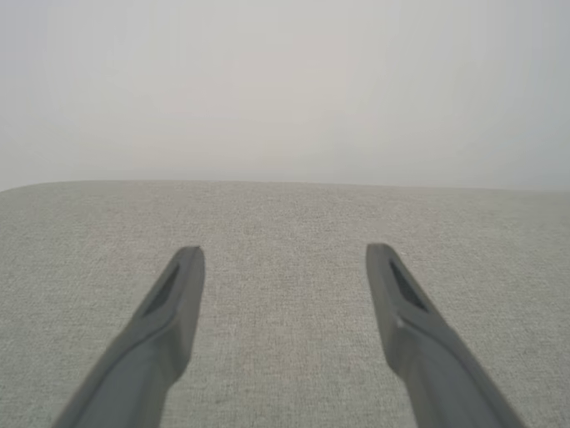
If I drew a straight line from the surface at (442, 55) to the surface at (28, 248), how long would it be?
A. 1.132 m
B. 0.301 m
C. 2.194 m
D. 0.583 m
D
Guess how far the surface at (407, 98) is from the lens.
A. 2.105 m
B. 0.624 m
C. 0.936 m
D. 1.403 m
B
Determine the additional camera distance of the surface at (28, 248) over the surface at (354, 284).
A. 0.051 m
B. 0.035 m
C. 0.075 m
A
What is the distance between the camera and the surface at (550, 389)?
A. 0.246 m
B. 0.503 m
A
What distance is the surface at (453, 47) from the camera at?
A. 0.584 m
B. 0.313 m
A
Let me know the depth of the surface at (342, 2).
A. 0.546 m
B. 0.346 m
A
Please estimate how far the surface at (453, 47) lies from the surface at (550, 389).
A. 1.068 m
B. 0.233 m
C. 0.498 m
C
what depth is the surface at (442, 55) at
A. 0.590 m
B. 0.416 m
A
